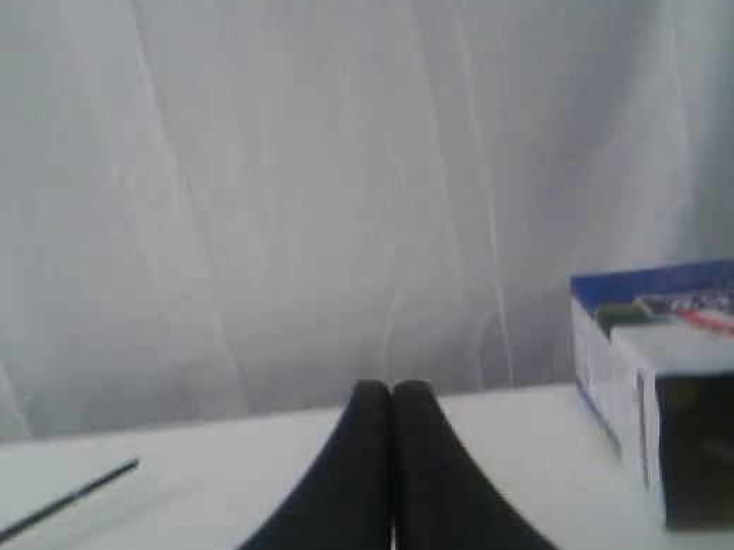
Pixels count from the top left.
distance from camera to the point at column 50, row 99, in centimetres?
69.9 centimetres
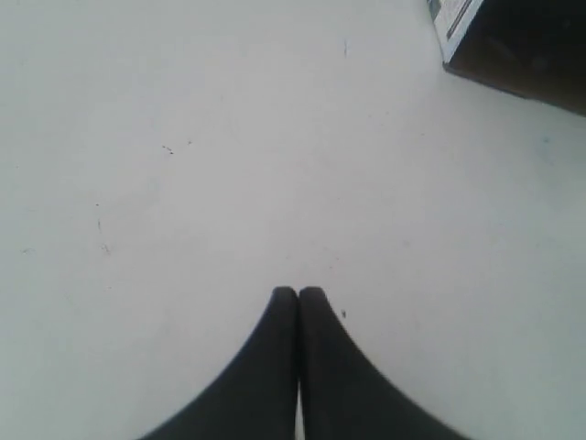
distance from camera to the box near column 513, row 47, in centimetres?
44.9 centimetres
